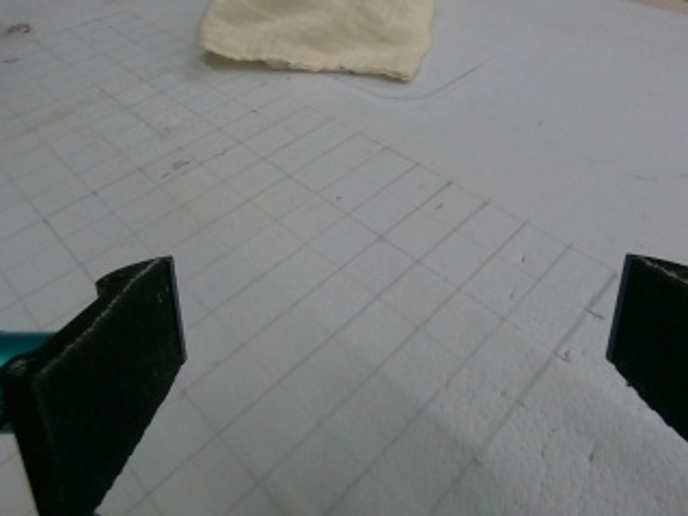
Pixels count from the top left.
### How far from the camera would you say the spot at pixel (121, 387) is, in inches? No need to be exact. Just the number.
3

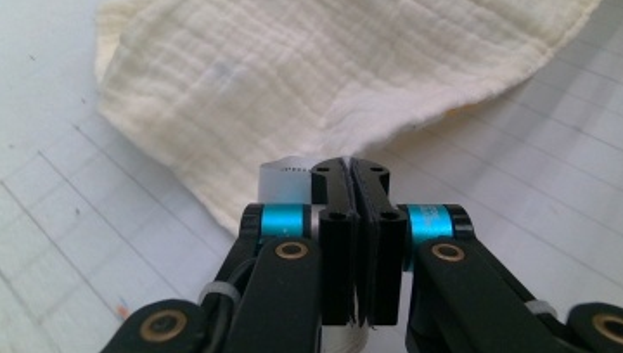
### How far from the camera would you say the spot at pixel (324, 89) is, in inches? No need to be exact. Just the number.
7

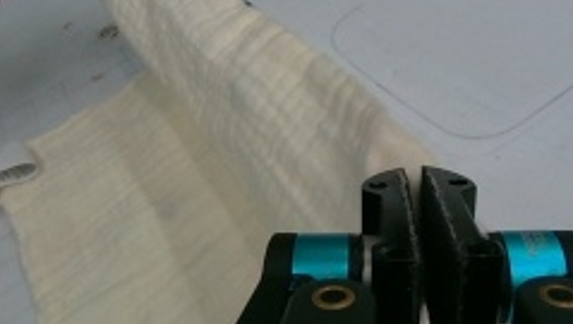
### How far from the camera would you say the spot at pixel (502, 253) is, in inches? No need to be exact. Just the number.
3

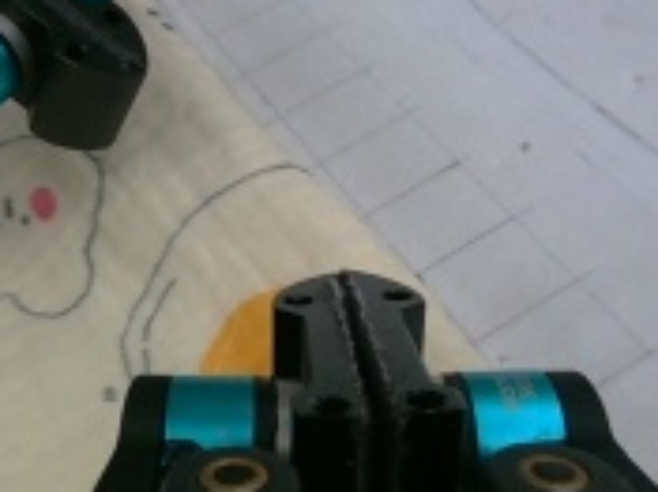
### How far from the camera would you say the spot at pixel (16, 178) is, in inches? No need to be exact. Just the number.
8

